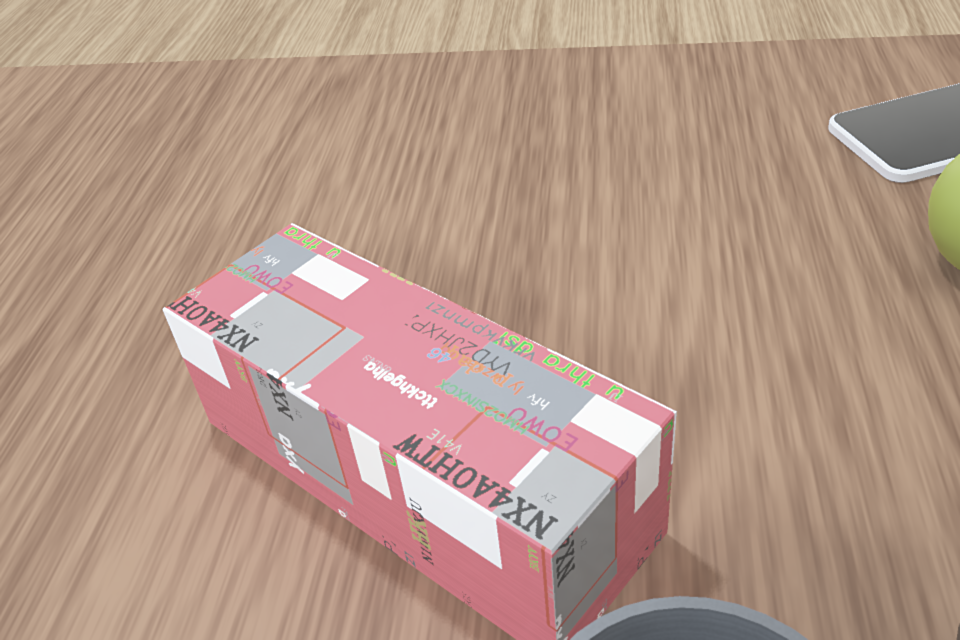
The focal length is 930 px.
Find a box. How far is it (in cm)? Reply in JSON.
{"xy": [434, 430], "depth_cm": 31.7}
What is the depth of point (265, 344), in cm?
35.7
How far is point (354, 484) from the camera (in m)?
0.350
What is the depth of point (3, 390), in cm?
45.5
